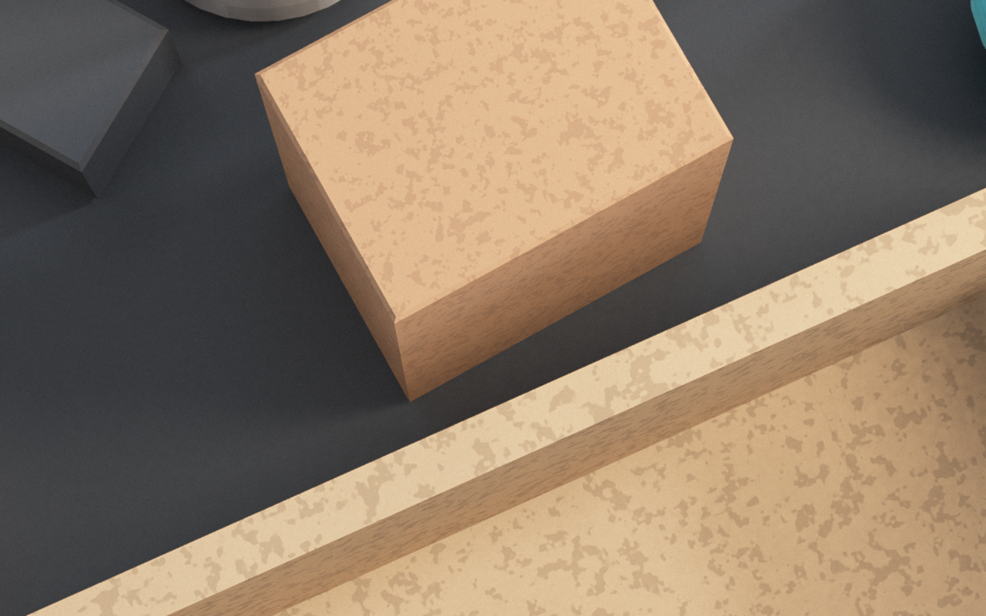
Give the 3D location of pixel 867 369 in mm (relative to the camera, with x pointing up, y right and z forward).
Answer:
(-13, 76, 621)

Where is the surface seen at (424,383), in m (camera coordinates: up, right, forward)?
(-0.015, -0.014, 0.610)

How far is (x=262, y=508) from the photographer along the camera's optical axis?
61.9 cm

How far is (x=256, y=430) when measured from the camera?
2.040 feet

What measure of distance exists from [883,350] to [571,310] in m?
0.064

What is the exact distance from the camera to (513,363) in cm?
62.4

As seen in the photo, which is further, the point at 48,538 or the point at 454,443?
the point at 48,538

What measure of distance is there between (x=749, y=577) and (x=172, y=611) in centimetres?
13.0

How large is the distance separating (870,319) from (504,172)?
0.083 m

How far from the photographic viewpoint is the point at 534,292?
1.900 feet

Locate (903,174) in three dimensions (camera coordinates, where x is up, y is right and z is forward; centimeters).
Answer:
(2.8, 8.5, 63.1)

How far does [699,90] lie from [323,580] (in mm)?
126

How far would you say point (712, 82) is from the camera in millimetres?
635

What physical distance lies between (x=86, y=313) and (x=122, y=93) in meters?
0.049

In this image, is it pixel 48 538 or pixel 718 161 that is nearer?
pixel 718 161

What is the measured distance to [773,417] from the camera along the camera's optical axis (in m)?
0.619

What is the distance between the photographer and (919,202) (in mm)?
630

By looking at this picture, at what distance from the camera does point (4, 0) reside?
2.004 ft

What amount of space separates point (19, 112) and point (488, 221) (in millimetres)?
119

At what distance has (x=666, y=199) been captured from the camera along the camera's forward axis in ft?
1.839
